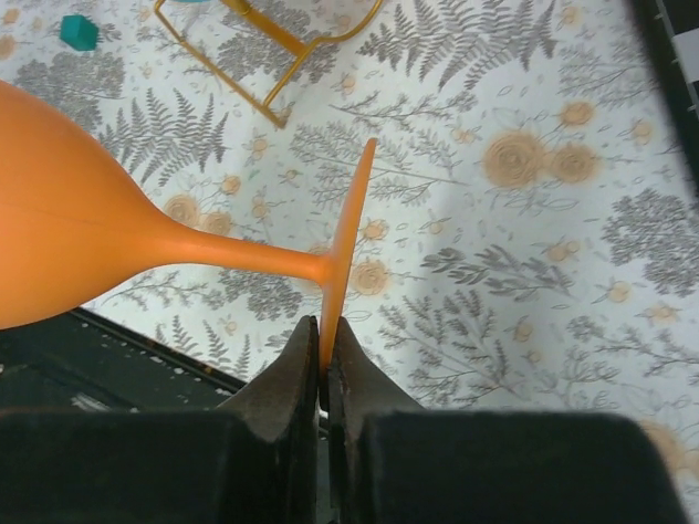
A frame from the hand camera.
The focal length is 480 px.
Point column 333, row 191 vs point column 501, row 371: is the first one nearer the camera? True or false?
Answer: false
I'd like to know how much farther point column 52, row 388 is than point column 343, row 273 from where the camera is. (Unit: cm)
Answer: 31.0 centimeters
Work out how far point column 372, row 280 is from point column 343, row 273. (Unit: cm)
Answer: 25.7 centimeters
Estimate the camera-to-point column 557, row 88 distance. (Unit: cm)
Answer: 37.0 centimeters
